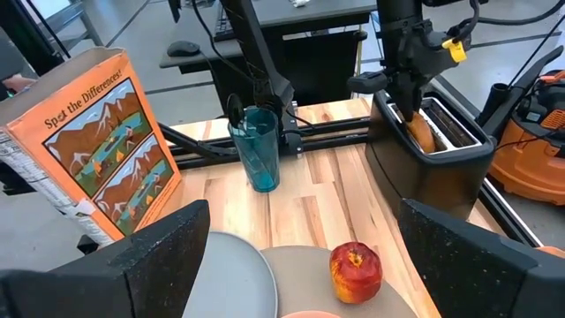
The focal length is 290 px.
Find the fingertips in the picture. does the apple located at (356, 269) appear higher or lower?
Lower
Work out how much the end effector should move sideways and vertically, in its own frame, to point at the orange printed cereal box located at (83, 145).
Left by 29.6 cm and down by 6.8 cm
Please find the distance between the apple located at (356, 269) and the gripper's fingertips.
31.0 cm
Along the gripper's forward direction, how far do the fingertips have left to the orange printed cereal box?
29.6 cm
